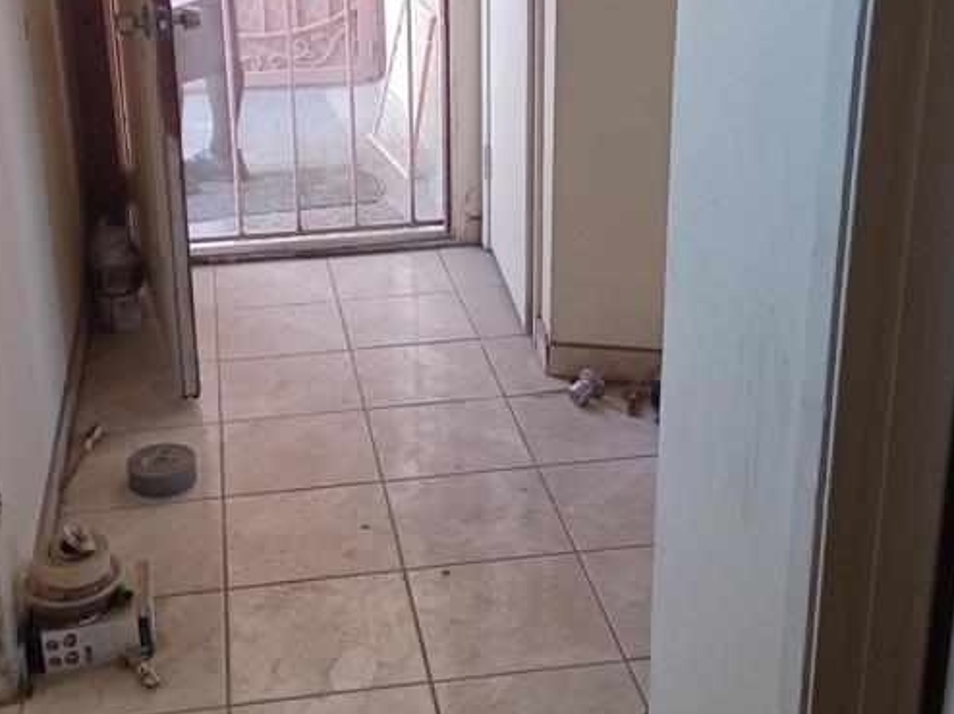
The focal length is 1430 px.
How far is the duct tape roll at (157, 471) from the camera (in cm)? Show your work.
Edge pixels: (125, 471), (197, 471)
Physical span ≈ 14.7 cm
Span in the image = 197 − 125 = 72 px
Depth = focal length × physical span / span in the image = 1430 × 14.7 / 72 = 292.0 cm
